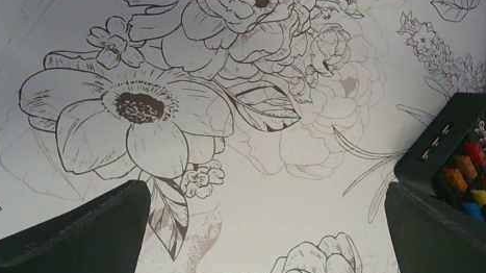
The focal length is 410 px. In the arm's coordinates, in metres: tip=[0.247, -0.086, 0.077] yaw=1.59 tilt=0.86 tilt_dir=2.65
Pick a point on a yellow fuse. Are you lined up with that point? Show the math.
Yellow fuse: pixel (482, 198)
Spot straight below the gripper: (189, 155)
Gap right in the picture ≈ 0.203 m
Gap up in the picture ≈ -0.047 m
Picture right, in the arm's axes = (cos(yaw), sin(yaw)) = (cos(1.59), sin(1.59)) = (-0.019, 1.000)
Picture up, in the arm's axes = (-sin(yaw), cos(yaw)) = (-1.000, -0.019)
Move = gap right × picture right + gap up × picture up = 0.203 × (-0.019, 1.000) + (-0.047) × (-1.000, -0.019) = (0.043, 0.204) m
Target = tip + move = (0.247, -0.086) + (0.043, 0.204) = (0.290, 0.118) m
Distance to move = √(0.043² + 0.204²) = 0.208 m
Lined up (within 0.02 m)? 0.208 ≥ 0.02, so no
